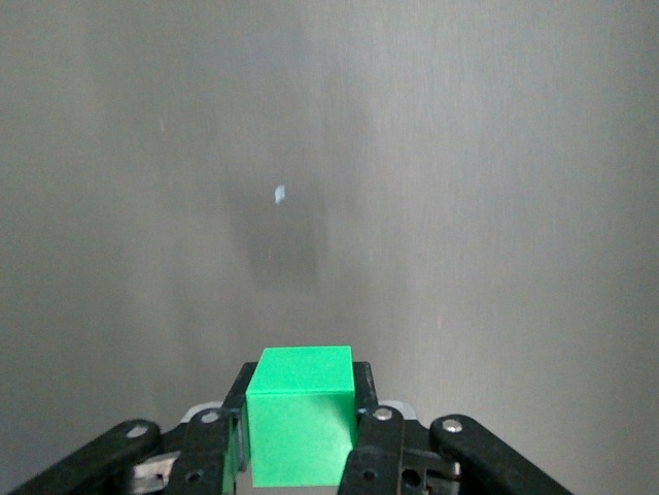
> I want to know how far the point at (89, 138) is from the camera.
[1] 9 inches
[2] 5 inches
1
> Is the point at (74, 458) more remote from the camera than the point at (459, 38)?
[1] No
[2] Yes
1
> What's the front-to-back distance from the point at (361, 385) to the point at (420, 237), relative to the camera?
[1] 3 inches
[2] 6 inches
[3] 1 inch
[4] 2 inches
1
> Does the point at (291, 75) lie beyond 6 inches of the camera?
[1] No
[2] Yes
2
> From where this photo was taken, how far away is the point at (395, 141)?
[1] 1 inch
[2] 3 inches
[3] 8 inches
[4] 5 inches
3
